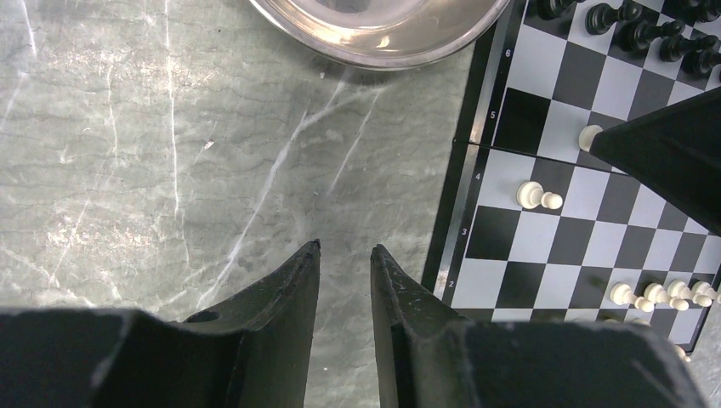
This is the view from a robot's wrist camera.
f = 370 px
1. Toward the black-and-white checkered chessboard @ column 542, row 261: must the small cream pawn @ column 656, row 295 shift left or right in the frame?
left
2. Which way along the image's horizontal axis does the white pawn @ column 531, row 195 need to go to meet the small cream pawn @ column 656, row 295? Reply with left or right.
right
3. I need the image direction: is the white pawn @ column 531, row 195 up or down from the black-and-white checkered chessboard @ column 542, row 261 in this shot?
up
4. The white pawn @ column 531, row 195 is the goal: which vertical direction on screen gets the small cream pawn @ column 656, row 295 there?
up
